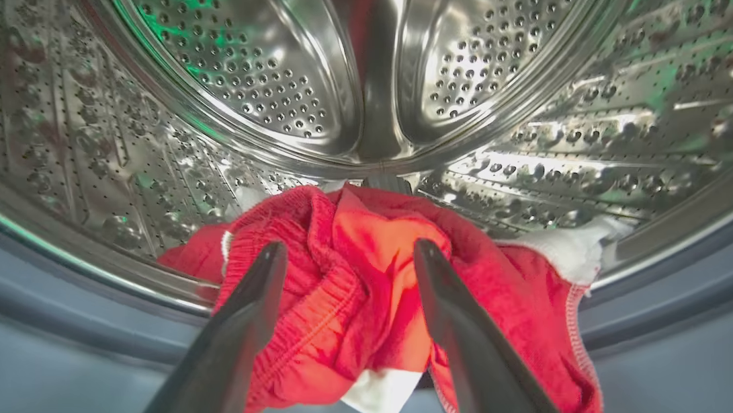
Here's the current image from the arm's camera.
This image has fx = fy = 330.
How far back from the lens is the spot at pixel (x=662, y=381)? 4.3 inches
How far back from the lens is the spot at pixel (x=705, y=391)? 3.9 inches
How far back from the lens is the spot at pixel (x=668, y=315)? 4.5 inches
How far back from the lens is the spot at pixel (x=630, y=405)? 4.4 inches
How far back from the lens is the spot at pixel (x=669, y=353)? 4.3 inches
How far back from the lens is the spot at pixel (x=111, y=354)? 5.1 inches
